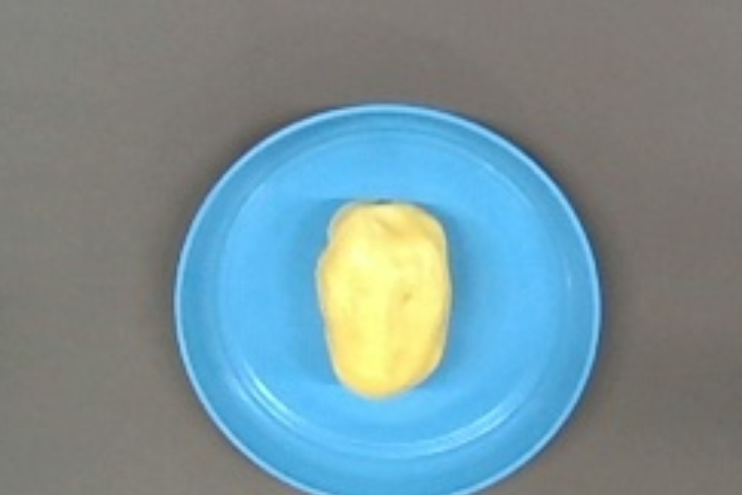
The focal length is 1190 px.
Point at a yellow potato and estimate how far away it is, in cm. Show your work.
Pixel: (386, 264)
Edge pixels: (384, 203), (384, 395)
Span in the image = 395 - 203 = 192 px
Real span ≈ 8.6 cm
Distance = focal length × real span / span in the image = 1190 × 8.6 / 192 = 53.3 cm
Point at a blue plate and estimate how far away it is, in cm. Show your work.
Pixel: (441, 441)
Edge pixels: (175, 305), (600, 305)
Span in the image = 600 - 175 = 425 px
Real span ≈ 19.9 cm
Distance = focal length × real span / span in the image = 1190 × 19.9 / 425 = 55.7 cm
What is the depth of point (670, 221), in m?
0.559
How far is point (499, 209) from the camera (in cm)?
55.3
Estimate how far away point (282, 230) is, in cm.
56.0
